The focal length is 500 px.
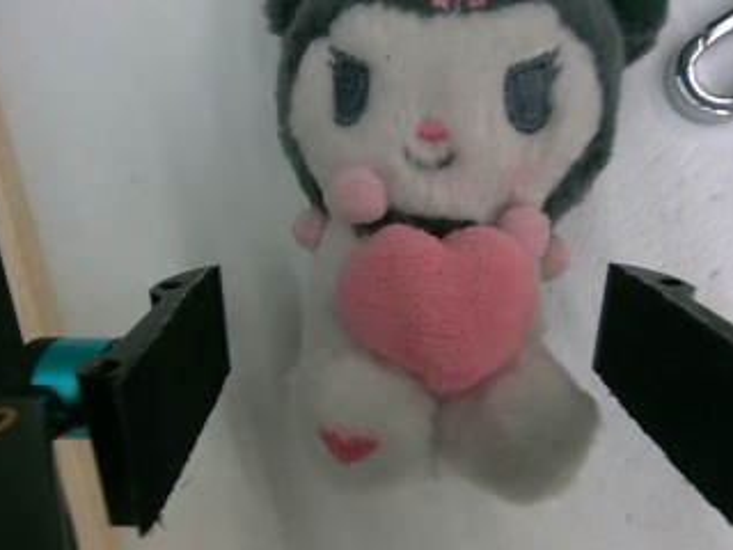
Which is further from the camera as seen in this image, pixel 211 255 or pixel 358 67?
pixel 211 255

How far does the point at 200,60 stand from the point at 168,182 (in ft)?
0.110

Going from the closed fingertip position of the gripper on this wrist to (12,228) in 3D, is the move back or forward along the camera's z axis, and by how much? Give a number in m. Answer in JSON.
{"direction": "forward", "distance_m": 0.020}

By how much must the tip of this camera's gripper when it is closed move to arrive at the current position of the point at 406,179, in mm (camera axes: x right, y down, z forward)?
(-1, -21, -35)

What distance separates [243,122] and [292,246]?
3.5 cm

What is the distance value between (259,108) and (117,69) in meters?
0.040

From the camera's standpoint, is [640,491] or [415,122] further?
[640,491]

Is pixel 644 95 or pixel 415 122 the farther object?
pixel 644 95

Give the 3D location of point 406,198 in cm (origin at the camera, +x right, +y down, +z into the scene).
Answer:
(0.6, -1.2, 7.8)

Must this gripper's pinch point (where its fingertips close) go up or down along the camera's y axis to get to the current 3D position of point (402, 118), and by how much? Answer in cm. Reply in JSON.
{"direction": "up", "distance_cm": 3.1}

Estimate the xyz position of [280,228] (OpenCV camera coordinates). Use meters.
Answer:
(-0.022, -0.012, 0.127)

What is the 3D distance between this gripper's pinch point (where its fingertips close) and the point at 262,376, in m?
0.040

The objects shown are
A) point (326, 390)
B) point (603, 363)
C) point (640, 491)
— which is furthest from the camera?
point (640, 491)

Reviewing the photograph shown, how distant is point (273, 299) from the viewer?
0.125 meters

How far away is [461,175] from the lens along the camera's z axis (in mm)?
77

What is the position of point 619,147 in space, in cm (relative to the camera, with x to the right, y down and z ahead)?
(6.5, -3.3, 12.8)

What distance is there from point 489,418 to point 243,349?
2.85 inches

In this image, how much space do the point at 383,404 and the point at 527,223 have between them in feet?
0.118

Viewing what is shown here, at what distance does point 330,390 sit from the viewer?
0.230 feet

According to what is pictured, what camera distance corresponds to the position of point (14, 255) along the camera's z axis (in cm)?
13.2

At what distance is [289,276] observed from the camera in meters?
0.126

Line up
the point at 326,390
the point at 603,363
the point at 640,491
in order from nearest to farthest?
the point at 326,390 < the point at 603,363 < the point at 640,491

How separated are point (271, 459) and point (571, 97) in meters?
0.101

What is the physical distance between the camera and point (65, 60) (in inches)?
5.13

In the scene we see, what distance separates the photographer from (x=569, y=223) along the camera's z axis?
12.6 centimetres

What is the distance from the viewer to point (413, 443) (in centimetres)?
7.0

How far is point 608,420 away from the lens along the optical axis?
122 mm
